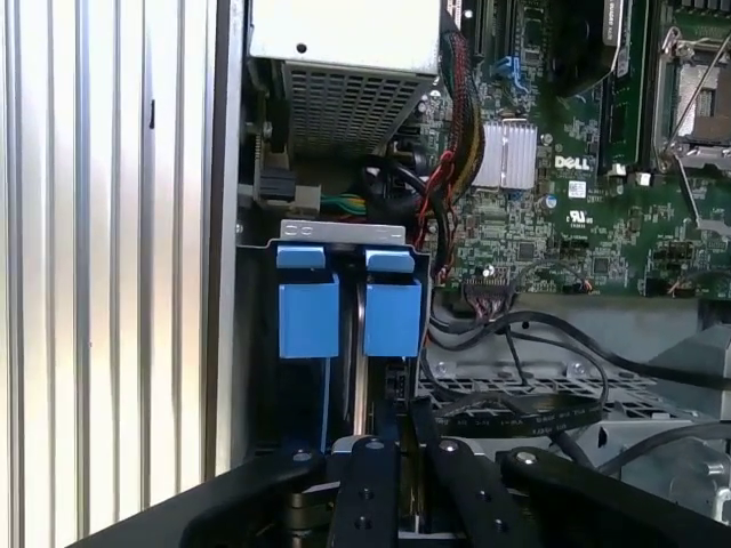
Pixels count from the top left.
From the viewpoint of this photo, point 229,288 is 139 millimetres away.
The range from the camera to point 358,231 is 159 millimetres.
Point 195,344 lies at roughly 307 millimetres from the camera.
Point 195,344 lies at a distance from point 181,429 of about 60 millimetres.
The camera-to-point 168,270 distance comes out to 303 millimetres.
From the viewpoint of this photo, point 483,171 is 297 millimetres away.
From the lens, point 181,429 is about 308 millimetres away.
